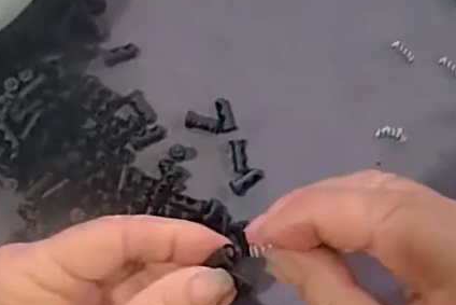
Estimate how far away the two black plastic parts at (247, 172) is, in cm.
30.6
